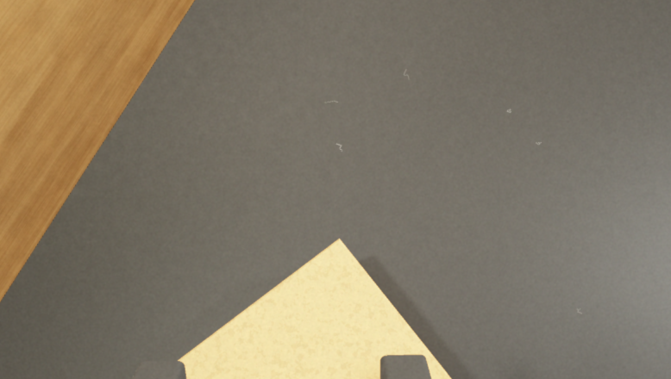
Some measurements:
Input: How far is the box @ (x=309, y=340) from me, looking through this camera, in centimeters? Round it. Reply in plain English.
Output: The distance between the lens and the box @ (x=309, y=340) is 21 cm.
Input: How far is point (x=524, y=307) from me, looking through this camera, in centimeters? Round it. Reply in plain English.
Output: The distance between the lens and point (x=524, y=307) is 25 cm.
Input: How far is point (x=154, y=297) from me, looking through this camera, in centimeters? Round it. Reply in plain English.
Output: The distance between the lens and point (x=154, y=297) is 27 cm.
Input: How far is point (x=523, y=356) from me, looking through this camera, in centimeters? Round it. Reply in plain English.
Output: The distance between the lens and point (x=523, y=356) is 25 cm.
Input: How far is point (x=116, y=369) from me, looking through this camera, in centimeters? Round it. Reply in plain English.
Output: The distance between the lens and point (x=116, y=369) is 26 cm.
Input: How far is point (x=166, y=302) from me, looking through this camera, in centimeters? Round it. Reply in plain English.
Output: The distance between the lens and point (x=166, y=302) is 27 cm.
